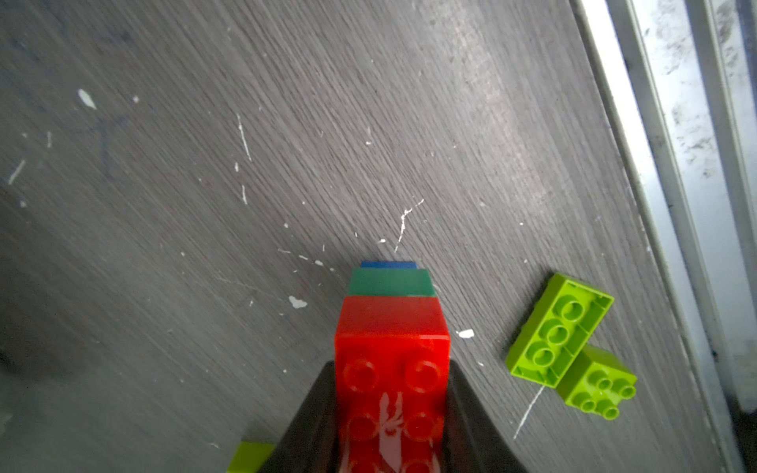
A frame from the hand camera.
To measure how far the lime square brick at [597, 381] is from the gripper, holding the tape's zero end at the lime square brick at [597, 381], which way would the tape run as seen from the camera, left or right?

Left.

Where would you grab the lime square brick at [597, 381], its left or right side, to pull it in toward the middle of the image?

Left.

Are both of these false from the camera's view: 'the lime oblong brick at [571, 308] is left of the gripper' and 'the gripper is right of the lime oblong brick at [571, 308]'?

Yes.

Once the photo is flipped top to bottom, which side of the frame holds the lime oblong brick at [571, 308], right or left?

Right.

